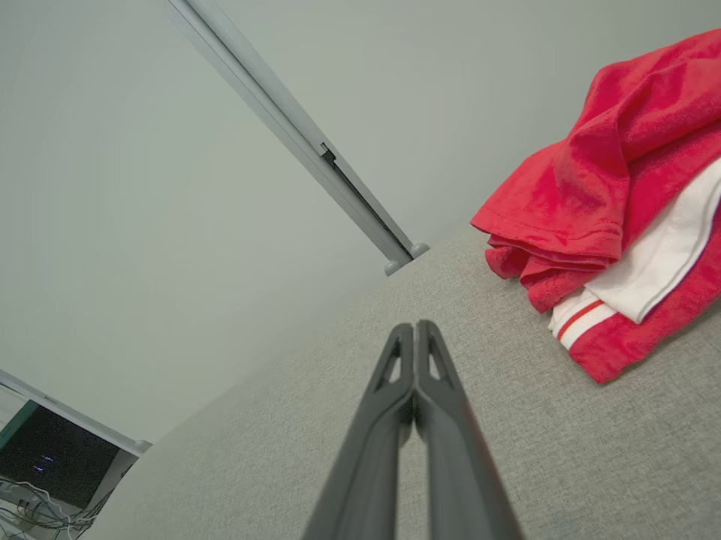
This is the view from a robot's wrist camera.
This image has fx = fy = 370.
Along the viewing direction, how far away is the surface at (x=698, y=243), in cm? roughly 14.8 centimetres
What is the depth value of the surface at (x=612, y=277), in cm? roughly 17.8 centimetres
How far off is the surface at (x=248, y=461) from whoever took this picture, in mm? roughly 367 millimetres
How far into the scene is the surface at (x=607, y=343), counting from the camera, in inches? roughly 6.7 inches
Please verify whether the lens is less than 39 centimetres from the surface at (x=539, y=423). yes
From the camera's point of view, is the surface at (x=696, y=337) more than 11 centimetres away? yes
